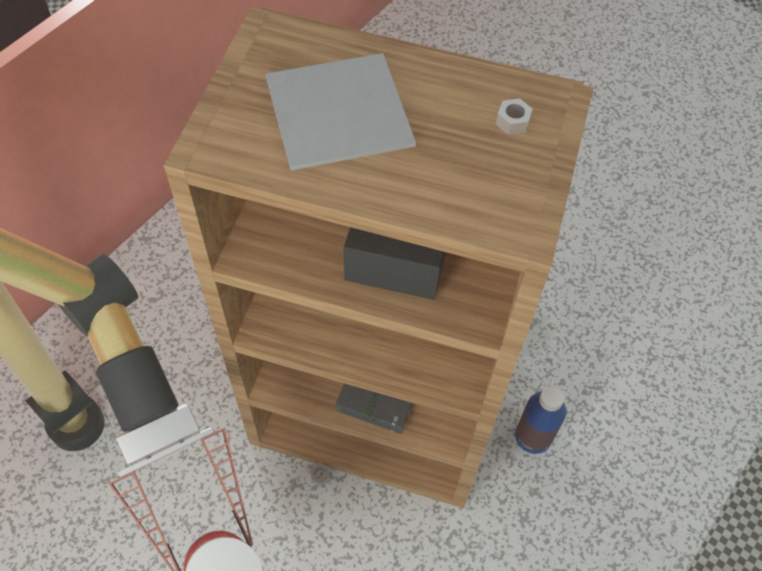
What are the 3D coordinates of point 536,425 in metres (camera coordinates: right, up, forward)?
(0.208, -0.187, 1.149)

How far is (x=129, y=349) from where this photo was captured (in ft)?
2.783

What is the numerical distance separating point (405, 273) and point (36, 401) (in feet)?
1.948

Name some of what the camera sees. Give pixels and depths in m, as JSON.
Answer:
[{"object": "tile", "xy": [338, 111], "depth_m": 0.715}, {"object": "bottle", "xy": [541, 420], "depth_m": 1.141}]

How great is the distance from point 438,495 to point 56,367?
1.729 feet

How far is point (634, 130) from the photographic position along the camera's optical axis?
1.546 meters

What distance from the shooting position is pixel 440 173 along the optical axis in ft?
2.264

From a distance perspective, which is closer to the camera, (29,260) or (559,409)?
(29,260)

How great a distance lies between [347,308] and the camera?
80.0 centimetres

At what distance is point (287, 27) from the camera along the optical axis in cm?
77.1

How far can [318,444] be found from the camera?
121.2 cm

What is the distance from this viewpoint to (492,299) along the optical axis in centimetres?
80.9

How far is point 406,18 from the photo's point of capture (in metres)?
1.679

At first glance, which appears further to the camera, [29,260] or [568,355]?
[568,355]

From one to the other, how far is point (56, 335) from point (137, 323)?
120 mm

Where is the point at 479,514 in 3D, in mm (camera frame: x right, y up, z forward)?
(136, -315, 1185)

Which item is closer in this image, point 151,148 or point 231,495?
point 231,495

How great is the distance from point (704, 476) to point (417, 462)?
408 millimetres
